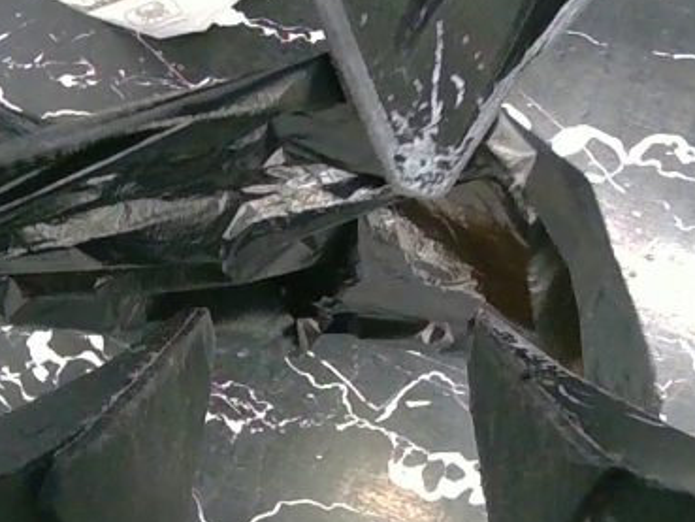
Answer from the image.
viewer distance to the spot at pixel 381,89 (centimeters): 12.8
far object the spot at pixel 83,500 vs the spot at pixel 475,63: spot at pixel 475,63
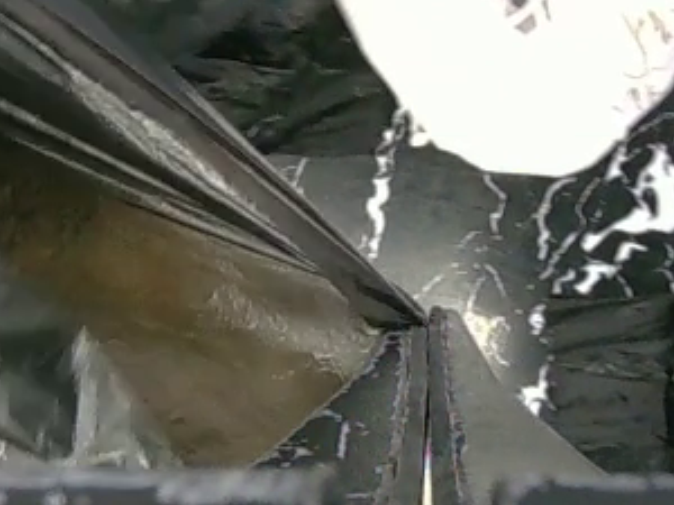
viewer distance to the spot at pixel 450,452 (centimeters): 8.7
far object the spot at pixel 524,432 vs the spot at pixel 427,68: spot at pixel 427,68
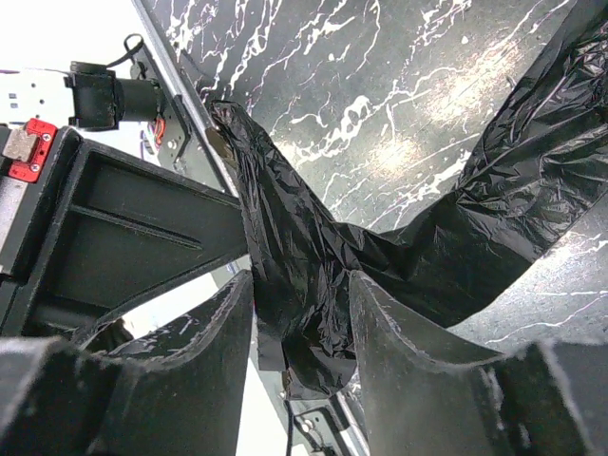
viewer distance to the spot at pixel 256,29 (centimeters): 41.4
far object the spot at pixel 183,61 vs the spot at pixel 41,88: spot at pixel 183,61
